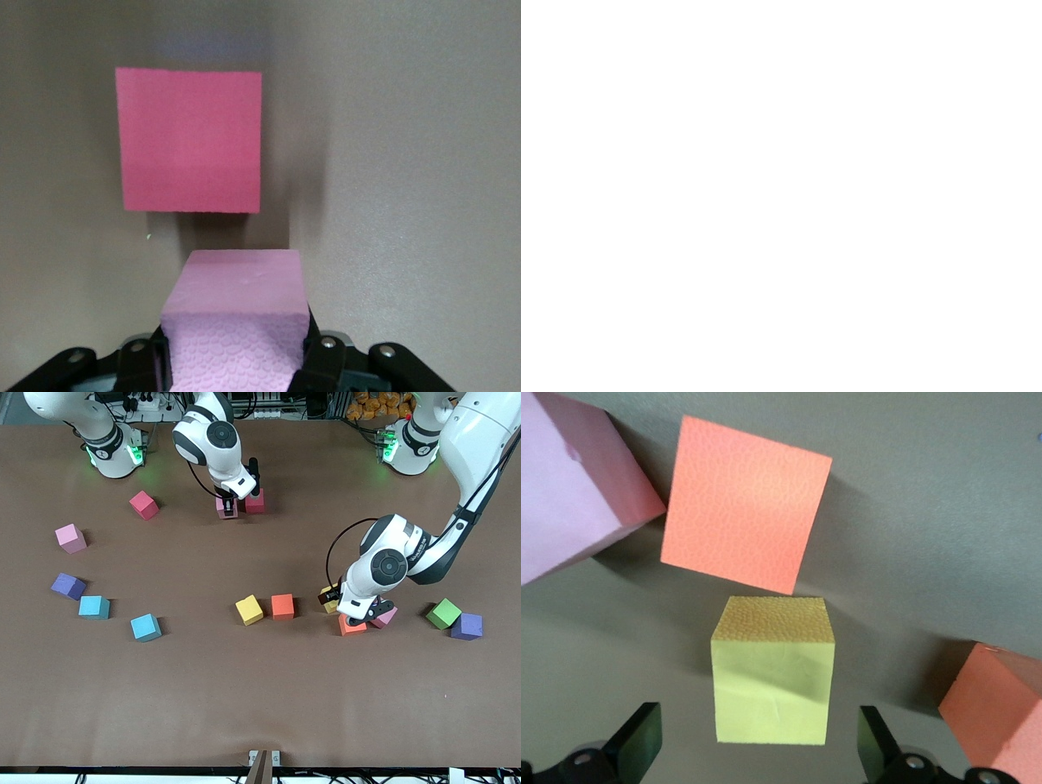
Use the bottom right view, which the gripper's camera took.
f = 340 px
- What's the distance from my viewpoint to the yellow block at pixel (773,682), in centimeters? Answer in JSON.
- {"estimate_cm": 16.6}
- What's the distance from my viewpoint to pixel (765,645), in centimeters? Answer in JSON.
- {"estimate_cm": 16.0}
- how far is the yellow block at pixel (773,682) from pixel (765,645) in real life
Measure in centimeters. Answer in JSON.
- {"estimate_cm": 2.1}
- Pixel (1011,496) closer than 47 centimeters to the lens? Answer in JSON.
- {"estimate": true}
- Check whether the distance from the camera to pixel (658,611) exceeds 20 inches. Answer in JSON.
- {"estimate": false}
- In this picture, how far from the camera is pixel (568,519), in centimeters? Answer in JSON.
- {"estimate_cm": 14.2}
